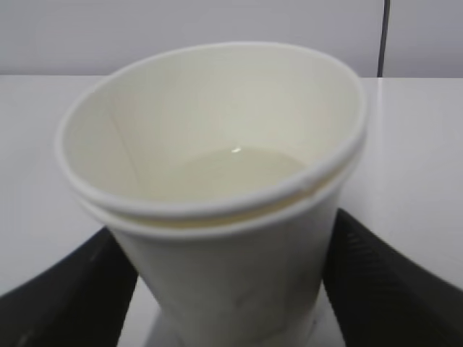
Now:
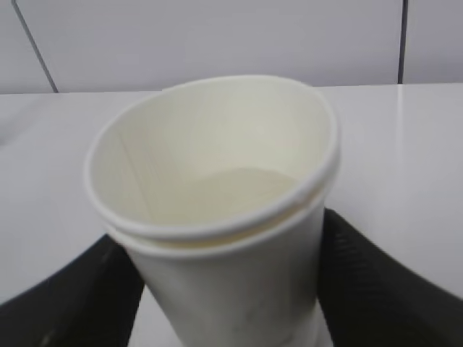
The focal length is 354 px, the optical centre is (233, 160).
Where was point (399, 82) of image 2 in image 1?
[380, 76]
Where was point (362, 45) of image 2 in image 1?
[342, 33]
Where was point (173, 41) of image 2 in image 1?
[130, 20]
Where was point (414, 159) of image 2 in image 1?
[398, 166]
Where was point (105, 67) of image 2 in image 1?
[54, 48]
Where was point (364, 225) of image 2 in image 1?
hidden
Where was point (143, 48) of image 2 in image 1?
[96, 26]
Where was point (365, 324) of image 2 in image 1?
on the gripper
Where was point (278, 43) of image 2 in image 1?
[249, 27]
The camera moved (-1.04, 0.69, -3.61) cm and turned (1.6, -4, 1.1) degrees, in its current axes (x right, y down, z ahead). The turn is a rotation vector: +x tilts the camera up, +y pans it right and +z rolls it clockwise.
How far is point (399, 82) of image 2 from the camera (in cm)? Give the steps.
In image 1: (380, 76)
Lens distortion: small
Corrected for the turn = (380, 76) rotated by (-1.6, 4, -1.1) degrees = (407, 81)
Parallax in x = 407 - 399 = 8 px, too small to triangulate
Depth ≈ 31.0 cm
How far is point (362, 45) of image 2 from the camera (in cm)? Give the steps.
In image 1: (342, 33)
Lens distortion: small
Corrected for the turn = (342, 33) rotated by (-1.6, 4, -1.1) degrees = (366, 39)
Parallax in y = 39 - 45 = -6 px, too small to triangulate
Depth ≈ 30.3 cm
